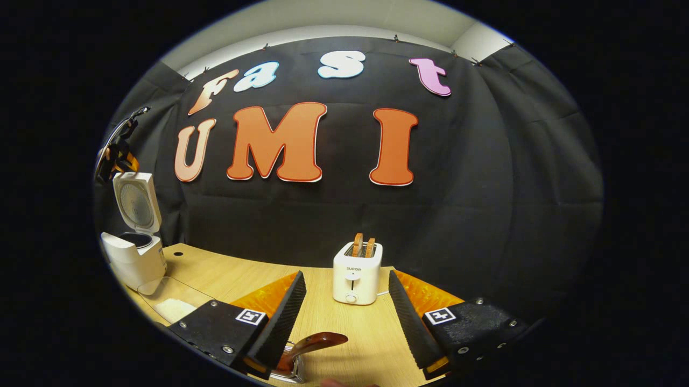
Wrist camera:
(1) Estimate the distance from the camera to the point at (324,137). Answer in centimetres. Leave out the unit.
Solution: 55.3
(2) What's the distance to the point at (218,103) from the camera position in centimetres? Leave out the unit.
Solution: 52.3
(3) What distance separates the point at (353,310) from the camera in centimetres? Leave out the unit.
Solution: 39.6
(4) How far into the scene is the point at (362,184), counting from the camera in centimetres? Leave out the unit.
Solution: 58.6
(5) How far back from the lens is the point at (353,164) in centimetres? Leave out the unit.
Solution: 57.3
